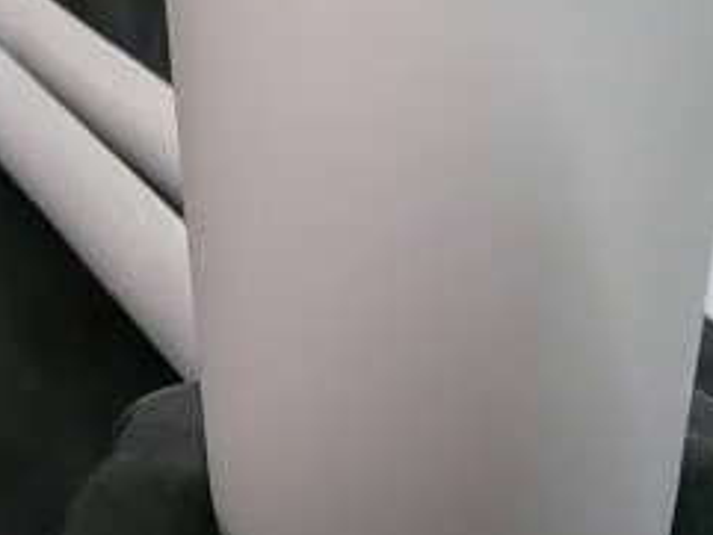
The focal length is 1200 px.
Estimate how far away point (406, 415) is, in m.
0.060
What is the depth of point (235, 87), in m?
0.060
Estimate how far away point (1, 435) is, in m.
0.295
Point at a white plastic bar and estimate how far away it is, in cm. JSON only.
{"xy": [128, 237], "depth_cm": 31.9}
